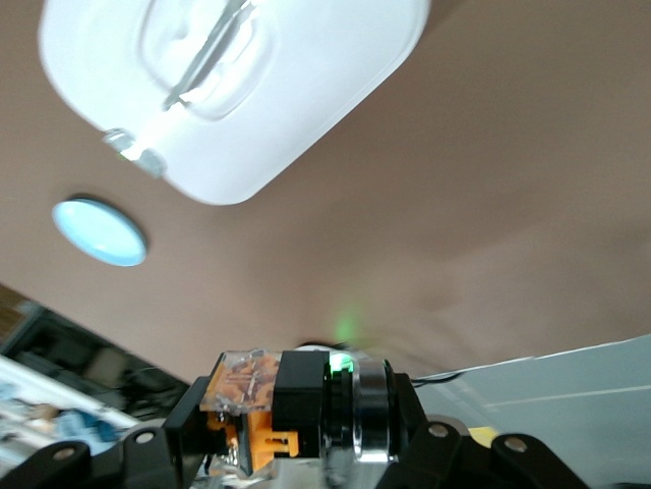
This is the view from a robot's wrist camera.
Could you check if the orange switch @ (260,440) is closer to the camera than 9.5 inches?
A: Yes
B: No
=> A
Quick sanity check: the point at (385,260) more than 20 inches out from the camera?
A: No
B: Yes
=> B
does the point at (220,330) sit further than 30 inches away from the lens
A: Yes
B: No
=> A
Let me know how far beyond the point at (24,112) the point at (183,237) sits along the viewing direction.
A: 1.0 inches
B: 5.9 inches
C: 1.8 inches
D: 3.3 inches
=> B
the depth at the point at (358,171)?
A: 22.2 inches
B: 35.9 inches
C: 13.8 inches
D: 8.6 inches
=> A
